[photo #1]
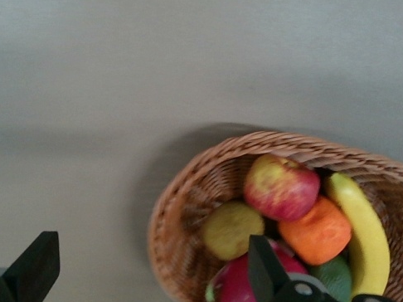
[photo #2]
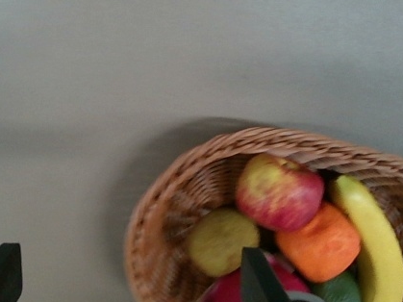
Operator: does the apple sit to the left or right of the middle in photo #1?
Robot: right
